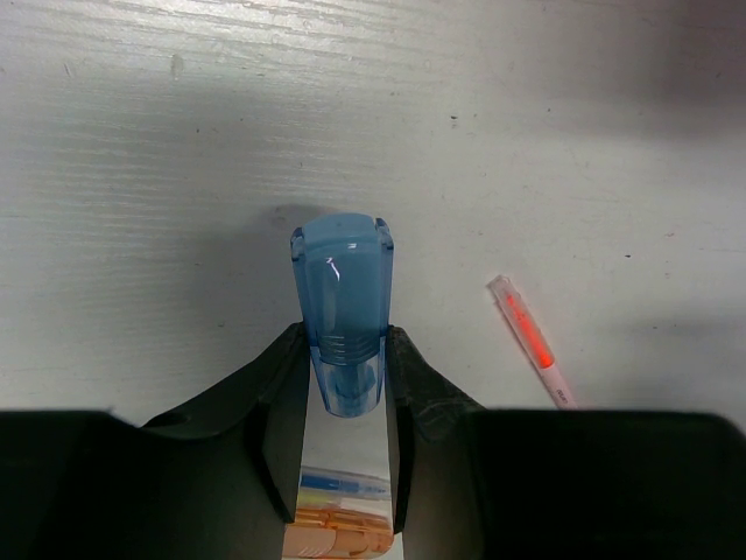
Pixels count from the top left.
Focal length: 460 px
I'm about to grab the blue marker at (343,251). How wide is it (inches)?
1.0in.
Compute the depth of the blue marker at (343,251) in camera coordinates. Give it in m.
0.114m.
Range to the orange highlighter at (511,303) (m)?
0.196m.
